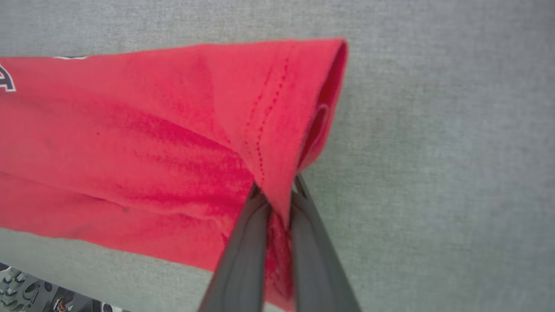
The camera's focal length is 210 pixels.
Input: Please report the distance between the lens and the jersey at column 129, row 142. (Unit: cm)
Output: 13.1 cm.
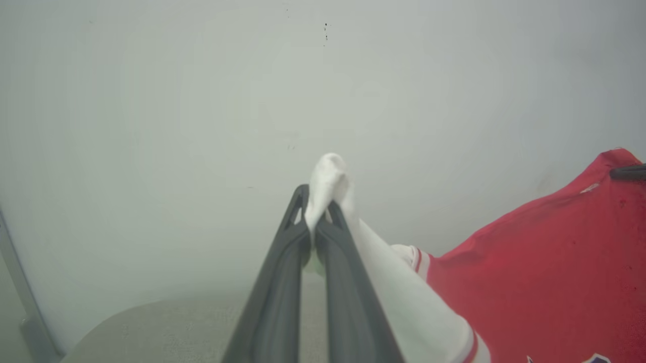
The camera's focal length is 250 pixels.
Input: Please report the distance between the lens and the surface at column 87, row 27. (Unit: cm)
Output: 50.9 cm.
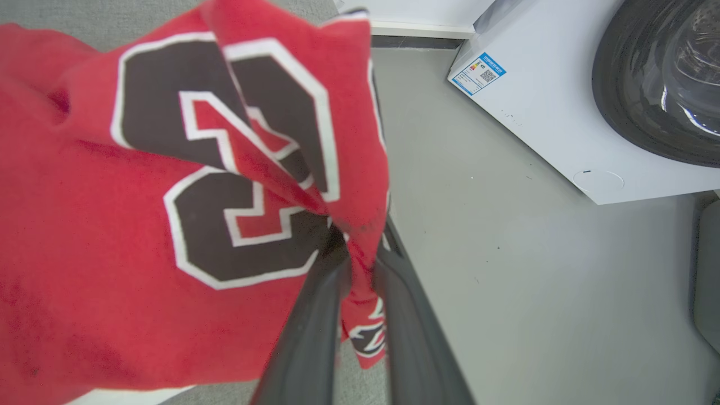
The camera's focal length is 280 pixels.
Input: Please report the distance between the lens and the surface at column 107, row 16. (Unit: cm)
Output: 14.2 cm.
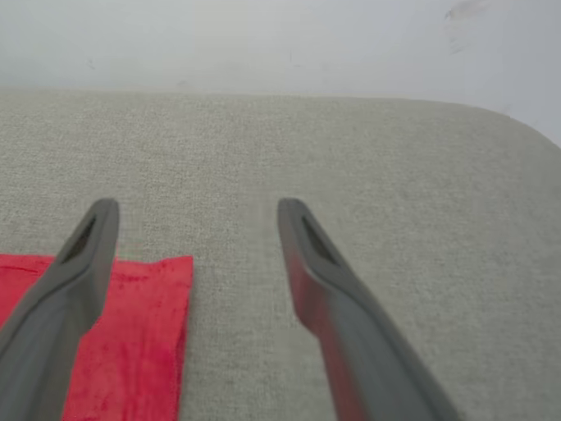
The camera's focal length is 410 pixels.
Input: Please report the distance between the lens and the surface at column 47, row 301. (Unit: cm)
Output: 6.8 cm.
